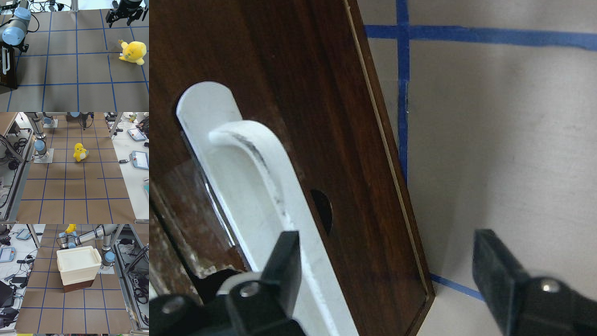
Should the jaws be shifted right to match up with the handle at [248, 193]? no
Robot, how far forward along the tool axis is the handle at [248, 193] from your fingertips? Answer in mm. 26
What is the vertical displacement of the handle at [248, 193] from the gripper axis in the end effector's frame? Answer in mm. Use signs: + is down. -13
